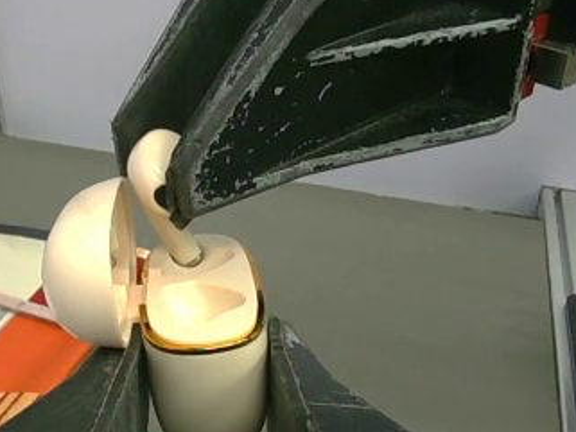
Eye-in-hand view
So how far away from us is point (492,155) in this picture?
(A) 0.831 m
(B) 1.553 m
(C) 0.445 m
A

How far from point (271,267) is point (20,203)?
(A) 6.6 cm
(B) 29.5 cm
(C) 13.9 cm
B

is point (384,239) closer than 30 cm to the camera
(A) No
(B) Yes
A

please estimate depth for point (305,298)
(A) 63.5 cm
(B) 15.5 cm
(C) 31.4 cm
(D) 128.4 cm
A

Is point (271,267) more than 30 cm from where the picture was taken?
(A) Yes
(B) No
A

